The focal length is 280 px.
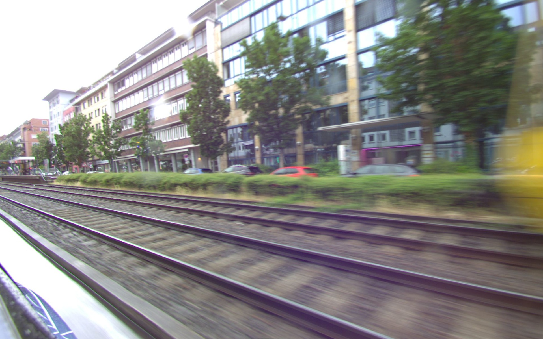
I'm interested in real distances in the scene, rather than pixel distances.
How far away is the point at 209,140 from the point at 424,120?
17.6 meters

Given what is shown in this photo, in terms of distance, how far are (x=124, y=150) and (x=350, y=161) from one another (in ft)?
127

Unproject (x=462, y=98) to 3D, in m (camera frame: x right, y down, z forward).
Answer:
(8.42, -2.95, 12.17)

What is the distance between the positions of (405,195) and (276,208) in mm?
3677

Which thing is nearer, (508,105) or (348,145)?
(508,105)

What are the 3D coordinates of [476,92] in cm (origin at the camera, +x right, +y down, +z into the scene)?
(897, -318, 1209)

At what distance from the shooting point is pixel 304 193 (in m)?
9.93

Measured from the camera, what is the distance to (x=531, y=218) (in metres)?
5.81

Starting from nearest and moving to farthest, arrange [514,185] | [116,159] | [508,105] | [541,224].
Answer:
[541,224]
[514,185]
[508,105]
[116,159]

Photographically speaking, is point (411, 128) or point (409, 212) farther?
point (411, 128)

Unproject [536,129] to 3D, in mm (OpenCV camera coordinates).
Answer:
(13581, -1905, 14220)

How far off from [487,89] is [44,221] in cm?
1687

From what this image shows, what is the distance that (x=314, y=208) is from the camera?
8.69 m

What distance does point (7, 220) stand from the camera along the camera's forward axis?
27.6 feet

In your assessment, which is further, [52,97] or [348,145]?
[52,97]

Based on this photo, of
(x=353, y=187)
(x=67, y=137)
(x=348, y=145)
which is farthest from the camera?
(x=67, y=137)

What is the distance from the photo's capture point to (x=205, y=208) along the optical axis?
1039 centimetres

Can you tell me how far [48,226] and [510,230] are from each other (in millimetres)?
10551

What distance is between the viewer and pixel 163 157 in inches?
1600

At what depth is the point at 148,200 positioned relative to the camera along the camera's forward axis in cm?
1347

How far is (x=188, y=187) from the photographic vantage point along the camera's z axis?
14.7m

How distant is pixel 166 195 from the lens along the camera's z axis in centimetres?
1447

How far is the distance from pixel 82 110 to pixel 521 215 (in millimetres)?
72350
